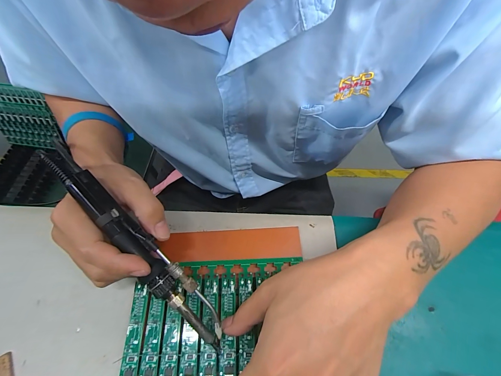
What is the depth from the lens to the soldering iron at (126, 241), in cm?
21.5
